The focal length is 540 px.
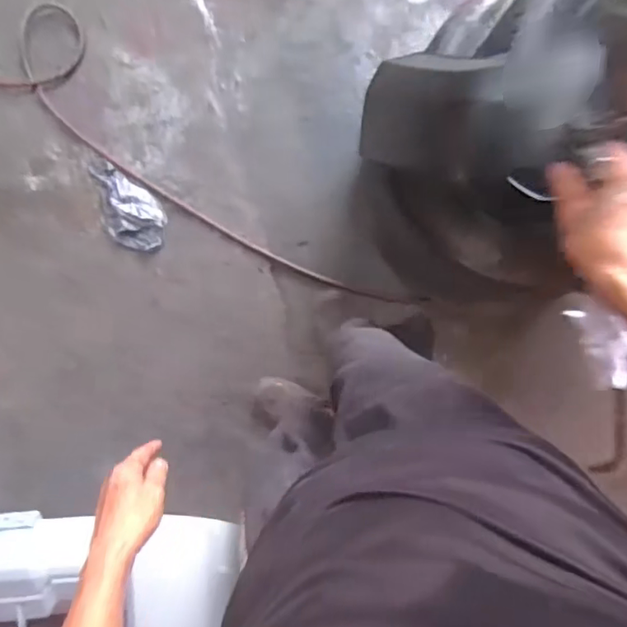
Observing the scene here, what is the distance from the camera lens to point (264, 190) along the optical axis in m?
1.310

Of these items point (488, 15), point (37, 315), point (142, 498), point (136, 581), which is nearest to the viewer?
point (142, 498)

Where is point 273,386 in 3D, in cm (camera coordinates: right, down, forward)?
(-9.6, 18.0, 128.7)

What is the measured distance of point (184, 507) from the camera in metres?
1.213

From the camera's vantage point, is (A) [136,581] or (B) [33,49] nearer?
(A) [136,581]

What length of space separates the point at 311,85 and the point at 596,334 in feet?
3.406

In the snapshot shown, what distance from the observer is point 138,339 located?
1.257 m

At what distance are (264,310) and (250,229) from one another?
7.53 inches

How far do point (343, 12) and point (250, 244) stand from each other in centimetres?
57.7

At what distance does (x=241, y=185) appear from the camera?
4.314 ft

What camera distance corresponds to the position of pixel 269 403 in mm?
1286

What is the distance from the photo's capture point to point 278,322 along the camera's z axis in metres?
1.292

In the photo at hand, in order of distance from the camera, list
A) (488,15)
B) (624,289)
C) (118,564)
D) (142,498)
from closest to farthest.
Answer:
(624,289), (118,564), (142,498), (488,15)

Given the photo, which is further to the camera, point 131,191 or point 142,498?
point 131,191

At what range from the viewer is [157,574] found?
0.803 meters

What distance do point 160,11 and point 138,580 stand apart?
124.1cm

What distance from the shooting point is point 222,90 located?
1.336 metres

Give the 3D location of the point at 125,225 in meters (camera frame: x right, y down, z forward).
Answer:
(-0.442, -0.201, 1.295)

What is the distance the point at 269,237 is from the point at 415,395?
810mm

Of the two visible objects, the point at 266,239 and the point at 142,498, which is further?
the point at 266,239

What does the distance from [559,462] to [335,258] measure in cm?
90.2

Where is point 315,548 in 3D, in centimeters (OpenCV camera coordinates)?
(0.1, 13.9, 30.2)

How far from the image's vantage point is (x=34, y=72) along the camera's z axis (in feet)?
4.249
